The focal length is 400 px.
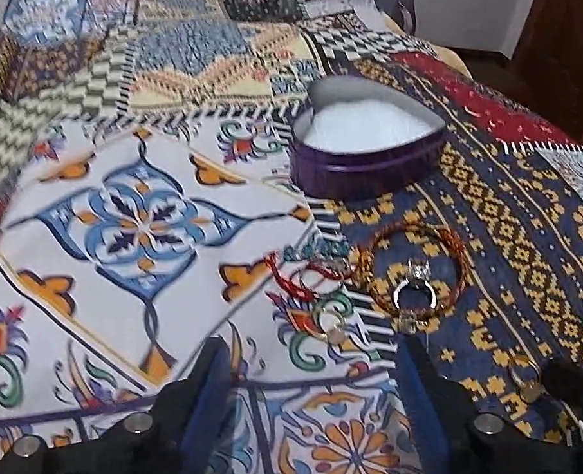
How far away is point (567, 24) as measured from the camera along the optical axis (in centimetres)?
139.9

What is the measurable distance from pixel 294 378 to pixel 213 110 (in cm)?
21.2

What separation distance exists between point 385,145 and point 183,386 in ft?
0.64

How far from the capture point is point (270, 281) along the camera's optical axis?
7.53 inches

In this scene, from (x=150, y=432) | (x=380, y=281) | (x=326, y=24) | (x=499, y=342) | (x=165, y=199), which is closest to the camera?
(x=150, y=432)

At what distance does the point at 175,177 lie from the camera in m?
0.24

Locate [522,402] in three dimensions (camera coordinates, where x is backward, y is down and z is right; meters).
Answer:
(-0.143, 0.073, 0.102)

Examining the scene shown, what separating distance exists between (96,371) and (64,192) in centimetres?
11.2

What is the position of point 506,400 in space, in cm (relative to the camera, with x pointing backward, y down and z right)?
(-14.4, 7.2, 9.4)

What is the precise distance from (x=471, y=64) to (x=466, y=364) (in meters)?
2.19

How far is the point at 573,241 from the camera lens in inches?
8.20

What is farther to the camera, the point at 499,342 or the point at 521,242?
the point at 521,242

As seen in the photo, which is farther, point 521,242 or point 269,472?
point 521,242

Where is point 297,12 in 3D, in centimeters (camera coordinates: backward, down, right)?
(-66.1, -42.3, 0.6)

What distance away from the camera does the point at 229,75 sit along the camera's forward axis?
1.023 feet

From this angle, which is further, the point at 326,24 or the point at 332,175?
the point at 326,24

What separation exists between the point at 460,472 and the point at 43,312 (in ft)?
0.52

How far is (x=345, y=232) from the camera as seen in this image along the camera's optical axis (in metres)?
0.22

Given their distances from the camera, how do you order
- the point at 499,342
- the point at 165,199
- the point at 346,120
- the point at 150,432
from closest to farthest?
the point at 150,432
the point at 499,342
the point at 165,199
the point at 346,120

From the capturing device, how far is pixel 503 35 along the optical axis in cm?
182.8

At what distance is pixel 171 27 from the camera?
1.191ft

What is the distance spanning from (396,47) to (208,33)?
227 mm

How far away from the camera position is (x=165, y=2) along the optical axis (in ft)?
2.07
